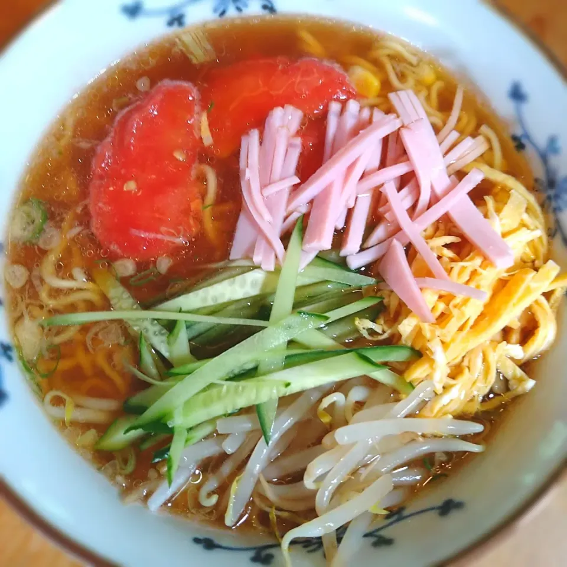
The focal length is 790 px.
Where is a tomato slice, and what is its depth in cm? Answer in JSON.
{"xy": [148, 176], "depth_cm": 21.3}
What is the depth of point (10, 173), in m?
0.220
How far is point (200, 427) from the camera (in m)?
0.199
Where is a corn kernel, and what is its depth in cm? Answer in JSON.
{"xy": [364, 81], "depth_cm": 22.7}
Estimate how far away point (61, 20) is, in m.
0.214
